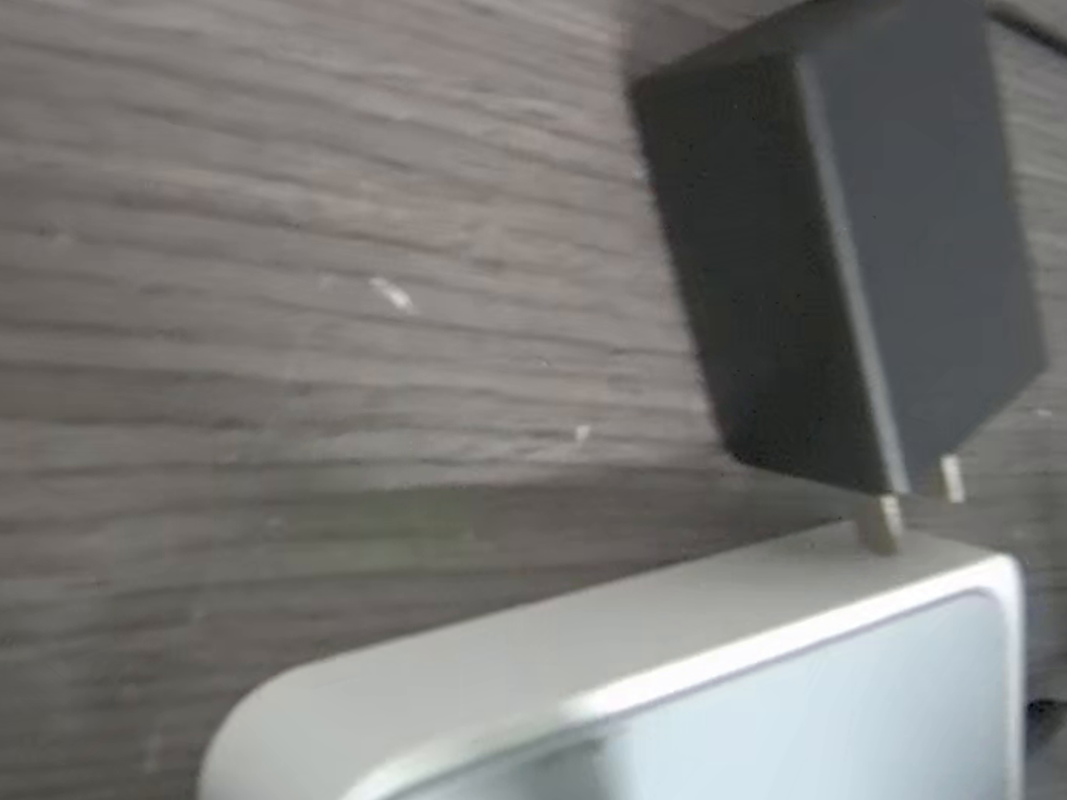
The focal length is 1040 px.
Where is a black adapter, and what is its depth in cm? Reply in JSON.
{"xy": [817, 133], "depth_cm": 10.6}
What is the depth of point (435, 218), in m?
0.113
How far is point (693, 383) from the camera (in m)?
0.134
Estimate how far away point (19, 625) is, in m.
0.093
